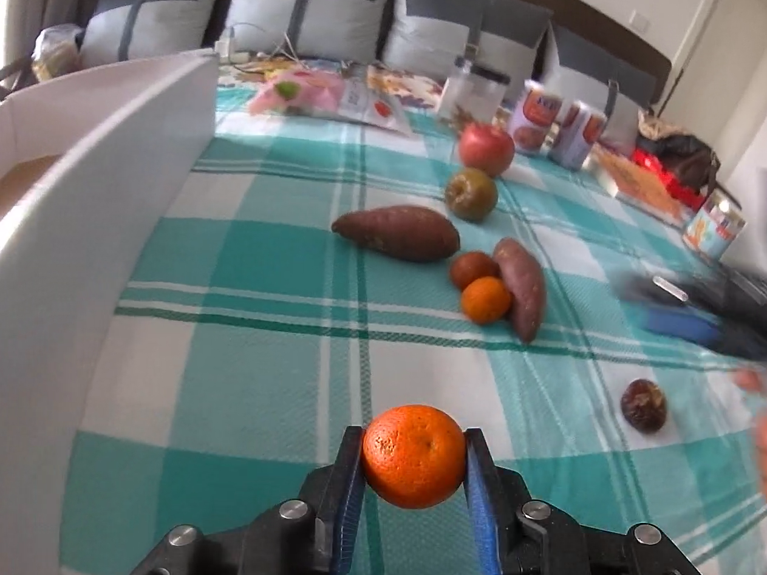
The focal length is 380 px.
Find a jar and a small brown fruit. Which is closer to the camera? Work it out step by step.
Jar: at (474, 93), depth ~ 42.5 cm
Small brown fruit: at (472, 269), depth ~ 24.3 cm
Compare the depths: 24.3 < 42.5
Closer to the camera: small brown fruit
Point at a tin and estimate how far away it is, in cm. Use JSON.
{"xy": [714, 226], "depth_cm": 46.8}
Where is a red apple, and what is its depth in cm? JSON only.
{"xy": [486, 149], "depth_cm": 37.2}
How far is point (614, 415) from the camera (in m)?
0.228
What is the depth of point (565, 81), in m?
1.044
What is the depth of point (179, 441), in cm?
14.6
